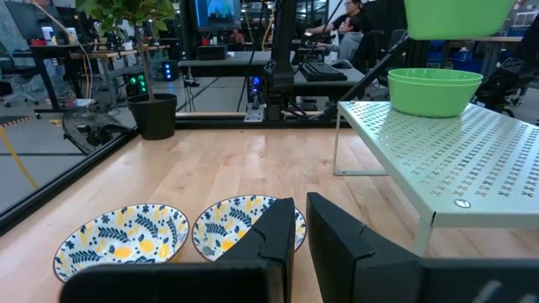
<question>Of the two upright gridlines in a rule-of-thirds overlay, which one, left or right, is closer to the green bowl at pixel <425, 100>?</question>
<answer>right</answer>
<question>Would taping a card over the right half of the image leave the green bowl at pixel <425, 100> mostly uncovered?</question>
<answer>no</answer>
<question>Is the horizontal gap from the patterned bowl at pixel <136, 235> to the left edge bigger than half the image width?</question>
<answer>no</answer>
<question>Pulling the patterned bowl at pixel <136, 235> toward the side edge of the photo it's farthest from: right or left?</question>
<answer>right</answer>
